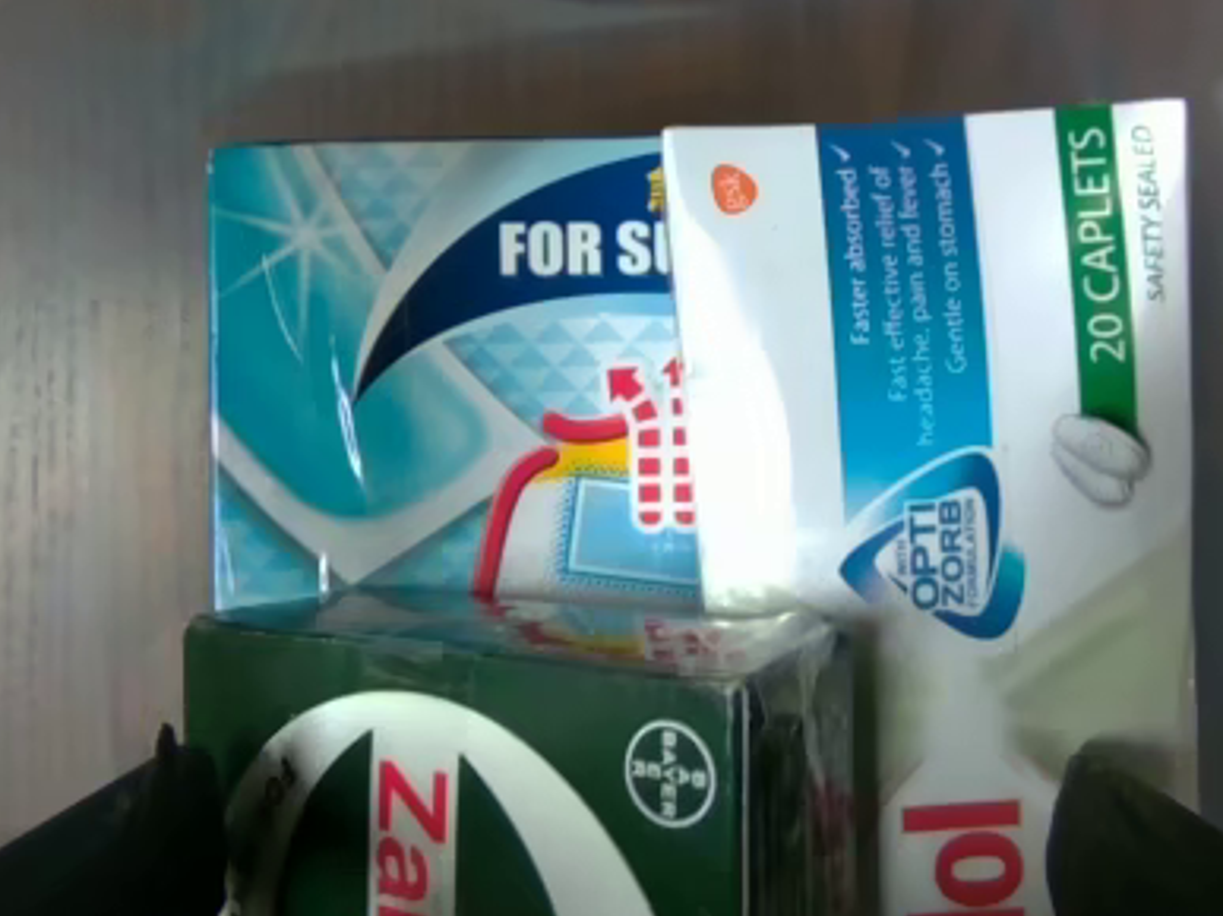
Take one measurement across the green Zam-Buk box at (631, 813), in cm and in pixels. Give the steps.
Real size ≈ 5.5 cm
Endpoints: (229, 813), (851, 813)
Size in pixels = 851 − 229 = 622 px
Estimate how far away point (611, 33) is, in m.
0.150
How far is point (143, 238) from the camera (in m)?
0.152
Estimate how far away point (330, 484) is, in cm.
12.5
